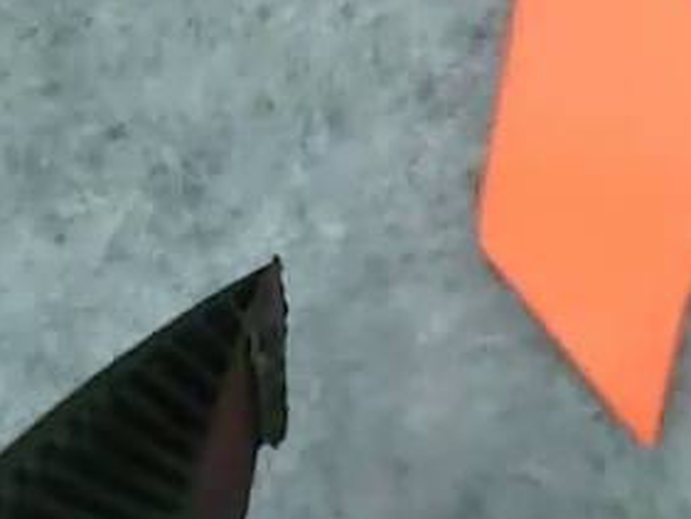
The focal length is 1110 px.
How far from the camera would you say point (1, 517) is? Report lengths in meters. Tell me briefly.

Around 0.092 m.

How far from the camera would you say point (615, 104) is? Report lengths in meters. Tell me briefly.

Around 0.117 m.

How far from the camera would you say the orange parallelogram near (606, 124) is? Report lengths in meters. Tell me briefly.

Around 0.118 m.

How far from the camera would you say point (684, 306) is? Report lengths in meters. Tell me briefly.

Around 0.126 m.

How far from the camera would you say point (242, 104) is? Report lengths in meters. Tell me briefly.

Around 0.130 m.

How far from the camera would you say point (539, 505) is? Report lengths in meters. Tell me briefly.

Around 0.150 m.

depth from camera for point (647, 495)
Report lengths in meters. Answer in a sentence.

Its depth is about 0.148 m.

The orange parallelogram near (606, 124) is how far from point (242, 104)? Report lengths in meters. Tell me briefly.

Straight line: 0.042 m.

